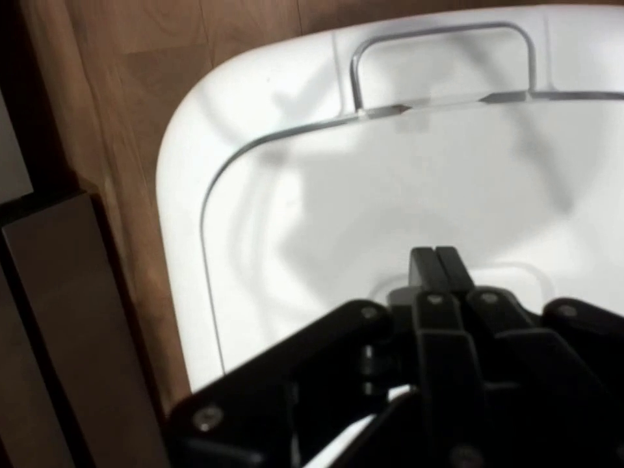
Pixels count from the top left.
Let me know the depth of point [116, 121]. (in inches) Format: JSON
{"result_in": 32.9}

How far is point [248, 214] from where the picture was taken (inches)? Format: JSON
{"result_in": 9.7}

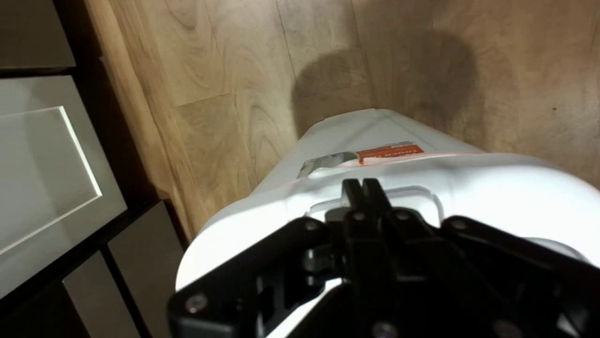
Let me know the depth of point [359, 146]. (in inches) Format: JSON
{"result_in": 14.5}

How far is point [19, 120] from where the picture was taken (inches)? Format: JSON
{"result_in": 22.2}

